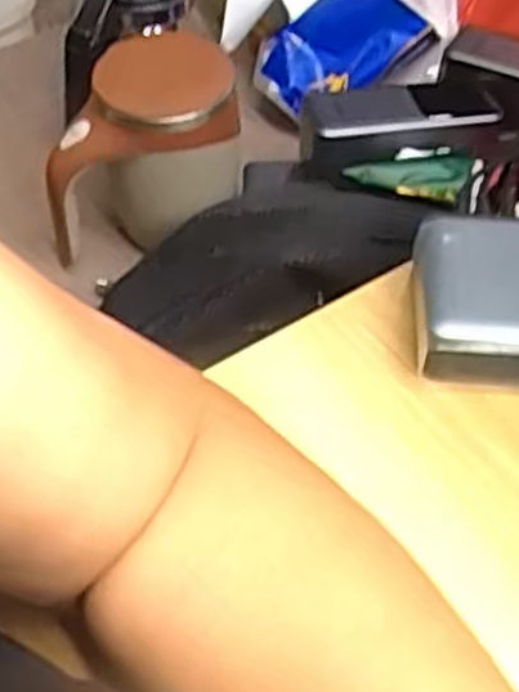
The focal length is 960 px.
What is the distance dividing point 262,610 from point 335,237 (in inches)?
13.13

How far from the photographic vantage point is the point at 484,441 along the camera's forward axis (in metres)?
0.371

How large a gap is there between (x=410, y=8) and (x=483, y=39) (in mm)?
60

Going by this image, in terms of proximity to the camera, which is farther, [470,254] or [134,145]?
[134,145]

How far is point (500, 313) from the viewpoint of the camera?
0.377 m

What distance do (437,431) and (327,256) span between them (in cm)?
16.9

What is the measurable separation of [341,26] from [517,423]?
16.87 inches

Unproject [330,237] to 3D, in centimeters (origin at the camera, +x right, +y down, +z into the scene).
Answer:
(4.0, -6.2, 53.7)

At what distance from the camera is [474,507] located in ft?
1.167

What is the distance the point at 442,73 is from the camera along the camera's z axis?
66.8 cm

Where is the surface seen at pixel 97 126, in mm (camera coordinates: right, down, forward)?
(-100, -136, 587)

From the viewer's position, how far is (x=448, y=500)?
35.8 centimetres

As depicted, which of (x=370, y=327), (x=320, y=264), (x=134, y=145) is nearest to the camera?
(x=370, y=327)

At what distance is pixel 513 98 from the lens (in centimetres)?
64.4

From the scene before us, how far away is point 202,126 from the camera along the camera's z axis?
58.4 centimetres

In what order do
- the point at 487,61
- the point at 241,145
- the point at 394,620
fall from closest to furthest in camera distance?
1. the point at 394,620
2. the point at 487,61
3. the point at 241,145

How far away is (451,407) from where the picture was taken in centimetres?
38.2

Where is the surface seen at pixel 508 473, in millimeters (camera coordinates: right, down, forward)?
(94, 48, 363)

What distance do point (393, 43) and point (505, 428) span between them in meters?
0.415

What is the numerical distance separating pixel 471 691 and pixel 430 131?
0.463 metres

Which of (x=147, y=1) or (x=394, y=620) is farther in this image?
(x=147, y=1)

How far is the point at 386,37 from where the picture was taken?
0.697 metres

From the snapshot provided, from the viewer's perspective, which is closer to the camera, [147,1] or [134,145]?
[134,145]
